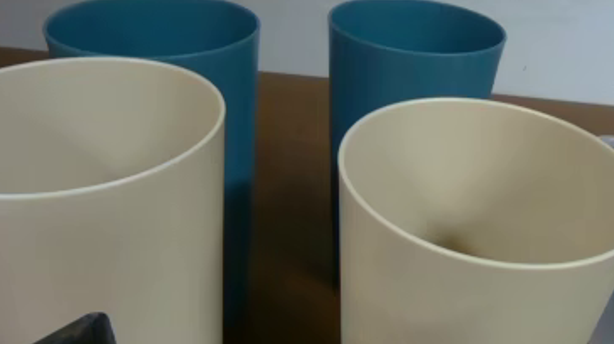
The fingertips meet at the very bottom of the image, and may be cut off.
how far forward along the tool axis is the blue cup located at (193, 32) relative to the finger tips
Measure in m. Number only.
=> 0.207
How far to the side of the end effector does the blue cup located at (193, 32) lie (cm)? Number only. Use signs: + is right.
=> -10.0
